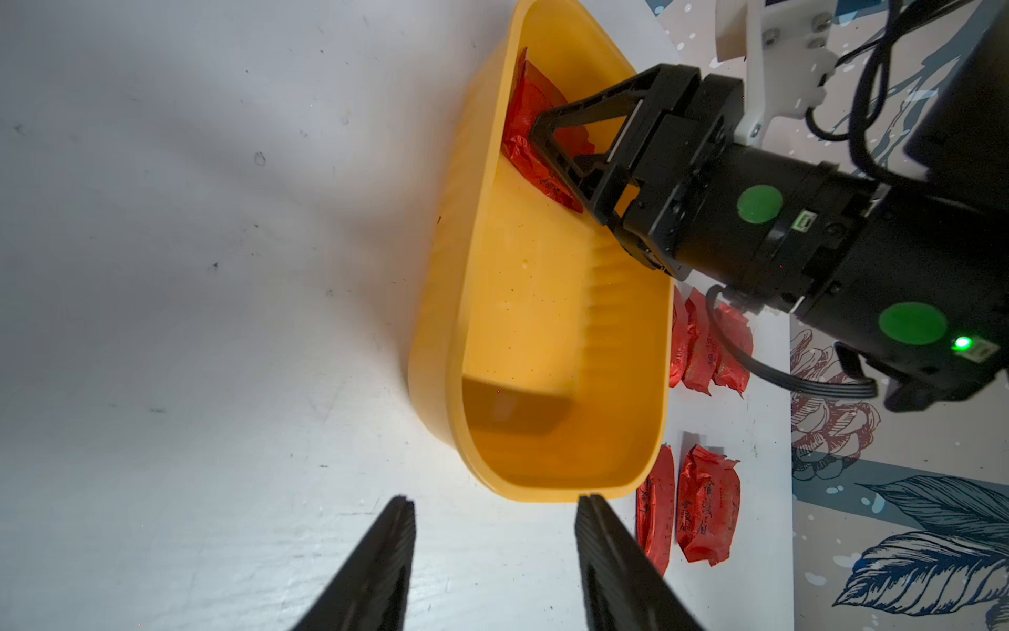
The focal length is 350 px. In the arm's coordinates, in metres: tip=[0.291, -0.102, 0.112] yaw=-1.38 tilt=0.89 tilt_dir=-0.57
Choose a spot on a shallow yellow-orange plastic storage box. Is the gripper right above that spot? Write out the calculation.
Shallow yellow-orange plastic storage box: pixel (541, 349)
Where the gripper would land: (365, 442)
Gap right in the picture ≈ 0.113 m
Gap up in the picture ≈ 0.042 m
Picture right, in the arm's axes = (cos(yaw), sin(yaw)) = (cos(-1.38), sin(-1.38)) = (0.190, -0.982)
Picture up, in the arm's axes = (-sin(yaw), cos(yaw)) = (0.982, 0.190)
Move = gap right × picture right + gap up × picture up = 0.113 × (0.190, -0.982) + 0.042 × (0.982, 0.190) = (0.063, -0.103) m
New position = tip + move = (0.291, -0.102) + (0.063, -0.103) = (0.354, -0.205) m
Length of the move = √(0.063² + (-0.103)²) = 0.121 m
Lined up (within 0.02 m)? 0.121 ≥ 0.02, so no
